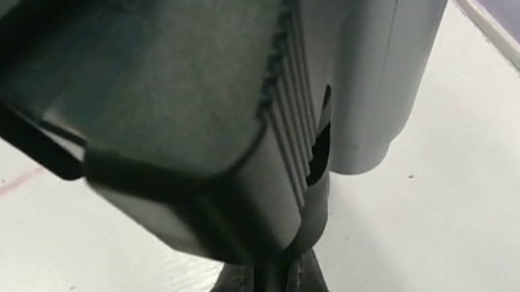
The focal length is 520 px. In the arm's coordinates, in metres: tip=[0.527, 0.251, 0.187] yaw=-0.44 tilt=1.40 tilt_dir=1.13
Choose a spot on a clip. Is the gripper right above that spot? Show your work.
Clip: at (138, 67)
Where the gripper would land: (278, 257)
Error right in the image ≈ -0.012 m
Error up in the image ≈ -0.015 m, after correcting for the viewing angle (in raw pixels, the point is above the landing spot)
Image right, in the arm's axes = (cos(yaw), sin(yaw)) = (cos(-0.44), sin(-0.44)) = (0.905, -0.426)
Image up, in the arm's axes = (-sin(yaw), cos(yaw)) = (0.426, 0.905)
Move = error right * image right + error up * image up = -0.012 * (0.905, -0.426) + (-0.015) * (0.426, 0.905) = (-0.017, -0.008) m
New position = tip + move = (0.527, 0.251) + (-0.017, -0.008) = (0.510, 0.243) m
Length of the move = sqrt((-0.017)^2 + (-0.008)^2) = 0.019 m
Lined up (within 0.02 m)? 0.019 < 0.02, so yes
